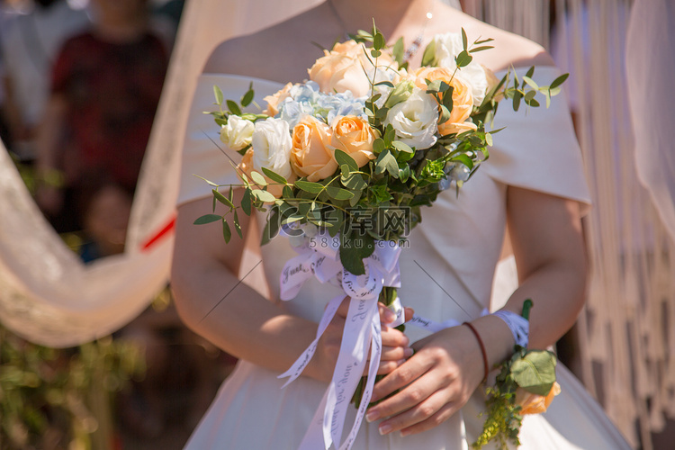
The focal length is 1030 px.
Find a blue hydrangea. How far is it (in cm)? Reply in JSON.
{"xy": [319, 104], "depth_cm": 100.7}
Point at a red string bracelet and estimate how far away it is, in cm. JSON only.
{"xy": [481, 350], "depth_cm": 109.5}
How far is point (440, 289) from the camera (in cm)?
118.9
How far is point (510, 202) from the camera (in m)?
1.222
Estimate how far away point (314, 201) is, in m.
0.970
